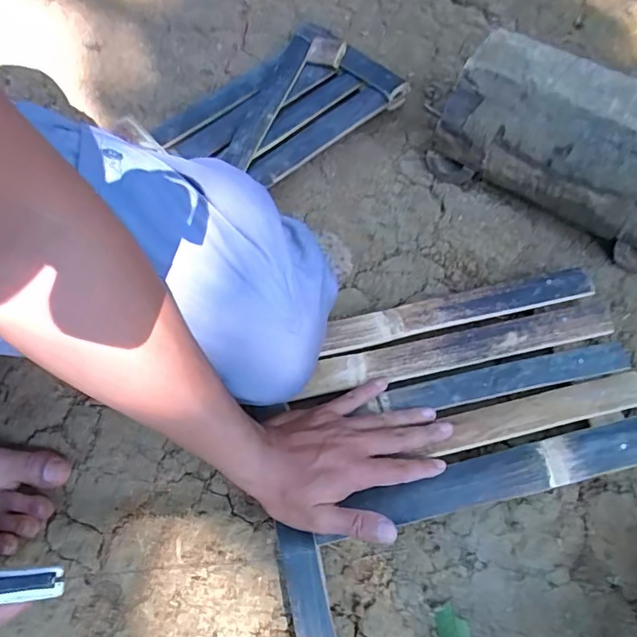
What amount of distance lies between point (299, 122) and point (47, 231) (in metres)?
0.465

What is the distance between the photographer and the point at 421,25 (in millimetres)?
771

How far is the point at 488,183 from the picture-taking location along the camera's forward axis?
605mm

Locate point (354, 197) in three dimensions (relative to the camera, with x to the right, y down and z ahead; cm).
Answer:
(4.3, -14.0, 61.8)

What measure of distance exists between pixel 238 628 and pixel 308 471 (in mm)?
156

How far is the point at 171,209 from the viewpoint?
370mm

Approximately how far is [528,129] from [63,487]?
0.573 metres

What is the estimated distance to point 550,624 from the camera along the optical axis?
15.28 inches

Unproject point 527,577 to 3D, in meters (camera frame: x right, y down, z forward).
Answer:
(0.178, 0.222, 0.405)

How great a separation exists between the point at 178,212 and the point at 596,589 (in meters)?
0.453

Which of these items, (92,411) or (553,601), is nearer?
(553,601)

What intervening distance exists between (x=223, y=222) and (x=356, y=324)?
0.596 ft

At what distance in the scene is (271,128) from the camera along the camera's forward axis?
24.97 inches

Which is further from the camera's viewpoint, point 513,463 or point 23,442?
point 23,442

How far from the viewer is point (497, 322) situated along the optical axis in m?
0.497

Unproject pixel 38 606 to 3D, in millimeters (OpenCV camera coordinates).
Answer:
(-239, 247, 406)

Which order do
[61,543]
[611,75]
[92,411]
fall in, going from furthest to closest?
[611,75] > [92,411] > [61,543]

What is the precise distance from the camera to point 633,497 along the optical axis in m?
0.433

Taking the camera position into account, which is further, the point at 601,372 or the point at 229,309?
the point at 601,372

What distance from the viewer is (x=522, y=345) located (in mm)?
481

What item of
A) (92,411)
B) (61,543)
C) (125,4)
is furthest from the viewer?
(125,4)

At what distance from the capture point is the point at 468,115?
1.832 feet

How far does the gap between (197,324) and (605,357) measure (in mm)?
377
